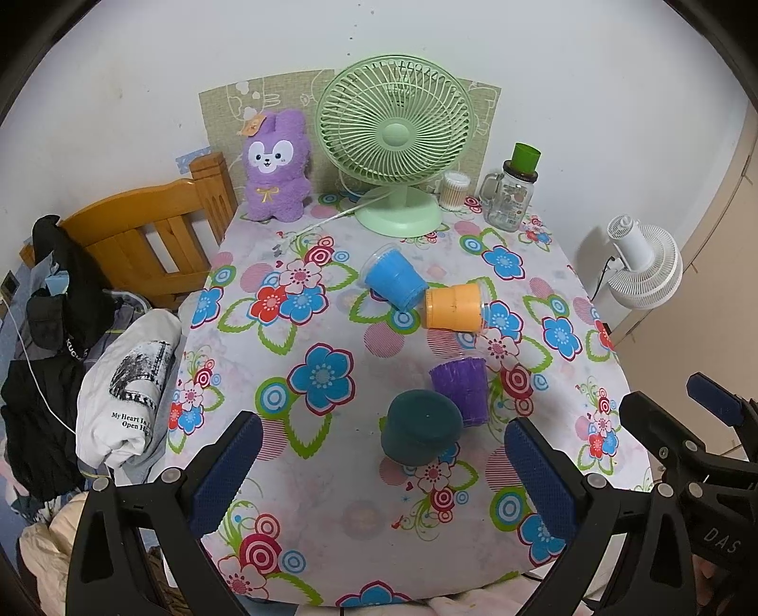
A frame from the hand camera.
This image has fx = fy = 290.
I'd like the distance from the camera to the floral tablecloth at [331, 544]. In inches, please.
9.8 inches
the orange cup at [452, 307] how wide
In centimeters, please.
7.3 centimeters
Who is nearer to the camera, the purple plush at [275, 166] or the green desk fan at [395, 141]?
the green desk fan
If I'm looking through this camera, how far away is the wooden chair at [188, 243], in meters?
0.605 meters
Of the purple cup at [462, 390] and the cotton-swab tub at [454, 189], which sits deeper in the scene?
the cotton-swab tub
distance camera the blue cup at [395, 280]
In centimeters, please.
38.7 centimeters
